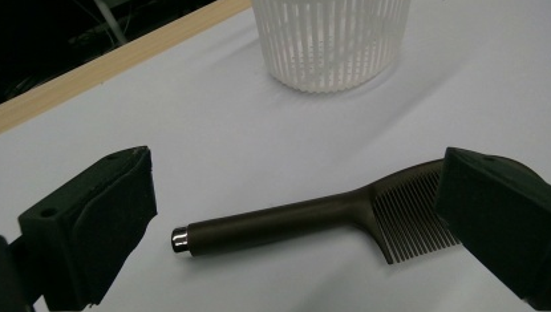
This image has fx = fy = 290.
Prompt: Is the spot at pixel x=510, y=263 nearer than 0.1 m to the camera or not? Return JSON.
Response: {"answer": true}

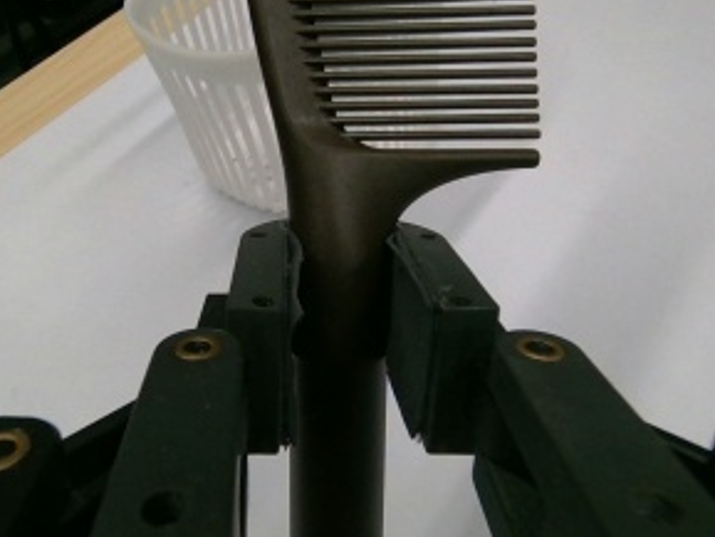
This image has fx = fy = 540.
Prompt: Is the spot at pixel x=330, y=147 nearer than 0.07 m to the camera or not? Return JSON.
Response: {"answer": false}

